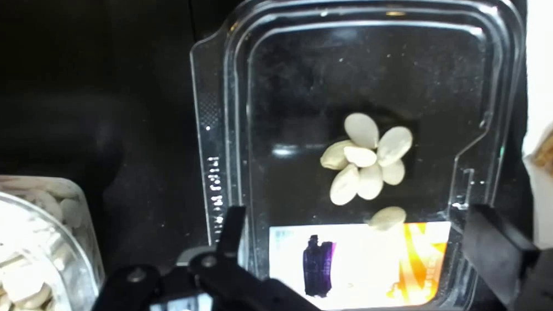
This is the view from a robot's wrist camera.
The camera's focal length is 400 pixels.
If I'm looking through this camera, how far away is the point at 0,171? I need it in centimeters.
I'd say 18.3 centimeters.
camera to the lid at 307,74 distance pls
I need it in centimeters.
Approximately 17.5 centimeters.
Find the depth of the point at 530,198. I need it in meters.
The point at 530,198 sits about 0.203 meters away.
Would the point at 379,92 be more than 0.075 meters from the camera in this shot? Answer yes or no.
yes
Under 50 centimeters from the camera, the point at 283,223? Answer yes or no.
yes
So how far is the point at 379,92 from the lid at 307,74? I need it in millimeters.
roughly 33 millimeters
